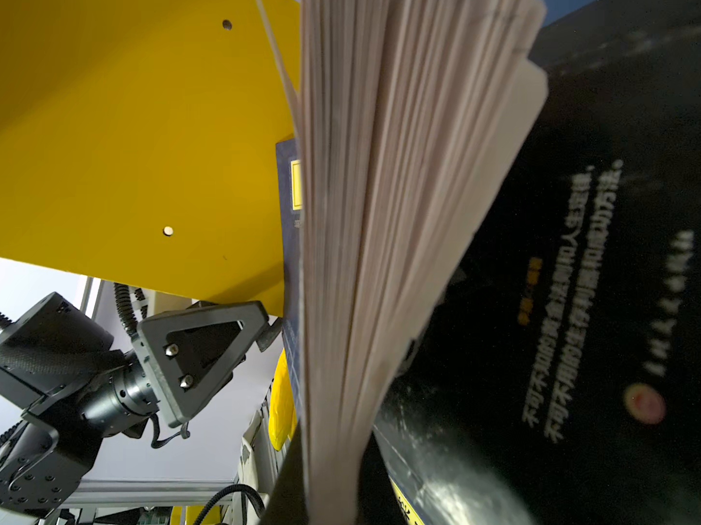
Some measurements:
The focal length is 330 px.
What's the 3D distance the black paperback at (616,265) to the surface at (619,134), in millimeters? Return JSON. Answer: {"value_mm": 29}
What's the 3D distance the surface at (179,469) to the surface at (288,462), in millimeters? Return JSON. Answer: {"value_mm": 886}
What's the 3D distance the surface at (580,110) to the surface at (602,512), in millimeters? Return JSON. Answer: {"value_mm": 87}
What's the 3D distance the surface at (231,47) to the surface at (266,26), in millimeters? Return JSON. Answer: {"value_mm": 28}
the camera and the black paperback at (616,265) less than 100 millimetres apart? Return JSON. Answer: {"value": true}
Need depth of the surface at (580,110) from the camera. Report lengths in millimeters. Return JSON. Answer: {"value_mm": 86}
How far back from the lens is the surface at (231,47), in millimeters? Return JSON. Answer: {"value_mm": 200}
